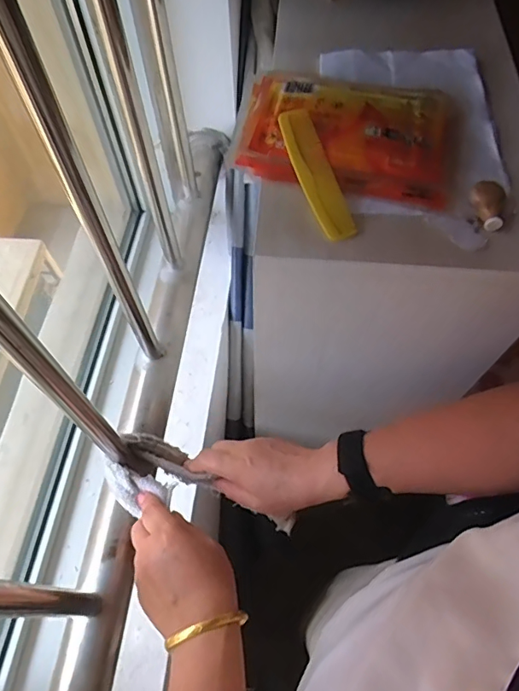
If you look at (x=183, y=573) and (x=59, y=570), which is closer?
(x=183, y=573)

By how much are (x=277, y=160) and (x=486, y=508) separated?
0.333 meters

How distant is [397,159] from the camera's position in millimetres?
375

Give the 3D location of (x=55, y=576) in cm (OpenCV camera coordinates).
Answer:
(-21.8, 24.7, 50.9)

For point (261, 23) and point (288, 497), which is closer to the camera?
point (288, 497)

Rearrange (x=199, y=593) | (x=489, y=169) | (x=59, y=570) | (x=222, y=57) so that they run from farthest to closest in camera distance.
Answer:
(x=222, y=57)
(x=59, y=570)
(x=489, y=169)
(x=199, y=593)

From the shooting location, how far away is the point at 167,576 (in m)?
0.359

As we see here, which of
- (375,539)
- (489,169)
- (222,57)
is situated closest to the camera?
(489,169)

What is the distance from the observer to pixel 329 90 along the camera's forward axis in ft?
1.364

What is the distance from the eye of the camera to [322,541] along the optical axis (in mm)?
992

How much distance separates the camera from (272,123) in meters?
0.392

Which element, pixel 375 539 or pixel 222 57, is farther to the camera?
pixel 375 539

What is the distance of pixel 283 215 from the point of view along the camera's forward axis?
364 millimetres

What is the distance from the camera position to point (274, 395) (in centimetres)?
57.4

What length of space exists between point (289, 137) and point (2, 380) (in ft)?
2.608

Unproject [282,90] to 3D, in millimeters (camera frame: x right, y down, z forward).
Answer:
(20, -224, 417)

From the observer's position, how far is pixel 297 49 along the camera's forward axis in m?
0.470

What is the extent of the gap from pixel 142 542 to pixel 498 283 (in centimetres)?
34.5

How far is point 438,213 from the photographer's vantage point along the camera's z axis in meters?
0.370

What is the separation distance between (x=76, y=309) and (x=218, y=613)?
0.492 m

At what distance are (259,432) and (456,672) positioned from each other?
0.479 m

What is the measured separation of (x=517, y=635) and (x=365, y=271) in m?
0.240

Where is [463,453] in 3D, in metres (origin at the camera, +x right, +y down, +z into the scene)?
(0.159, 0.084, 0.370)
